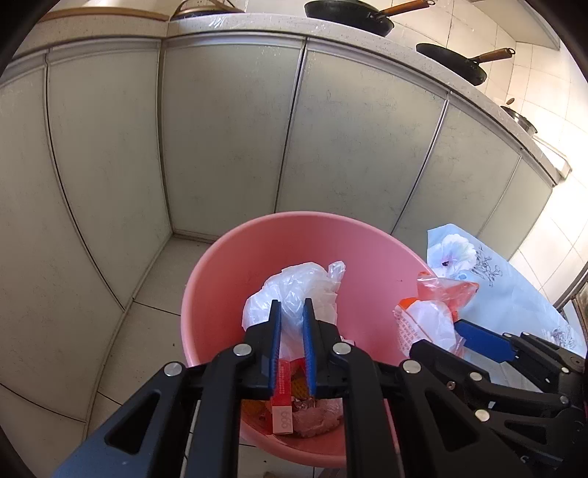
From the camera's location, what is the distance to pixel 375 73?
1.309 feet

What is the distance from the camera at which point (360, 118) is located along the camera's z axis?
0.486 meters

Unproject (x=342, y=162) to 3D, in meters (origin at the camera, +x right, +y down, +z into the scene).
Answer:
(0.136, -0.237, 0.576)

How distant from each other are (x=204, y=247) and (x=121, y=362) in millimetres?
503

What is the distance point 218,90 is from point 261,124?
151 mm

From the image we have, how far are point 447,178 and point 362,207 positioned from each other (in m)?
0.302

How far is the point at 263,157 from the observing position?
0.579 metres

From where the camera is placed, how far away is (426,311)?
123 mm

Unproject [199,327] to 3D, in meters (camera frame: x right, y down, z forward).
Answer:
(-0.060, 0.050, 0.132)

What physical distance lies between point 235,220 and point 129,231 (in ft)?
1.139

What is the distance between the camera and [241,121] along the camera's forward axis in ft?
1.674

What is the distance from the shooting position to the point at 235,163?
23.46 inches

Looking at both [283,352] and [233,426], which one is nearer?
[233,426]

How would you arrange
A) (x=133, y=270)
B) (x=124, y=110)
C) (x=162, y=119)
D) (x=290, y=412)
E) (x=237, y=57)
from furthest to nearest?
1. (x=133, y=270)
2. (x=162, y=119)
3. (x=237, y=57)
4. (x=124, y=110)
5. (x=290, y=412)

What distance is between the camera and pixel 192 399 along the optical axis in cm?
6.2

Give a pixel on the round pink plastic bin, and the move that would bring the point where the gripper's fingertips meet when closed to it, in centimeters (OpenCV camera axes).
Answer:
(228, 265), offset (-5.4, -2.2, 5.8)

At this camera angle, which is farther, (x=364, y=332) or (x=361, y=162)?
(x=361, y=162)

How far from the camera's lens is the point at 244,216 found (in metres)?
0.718
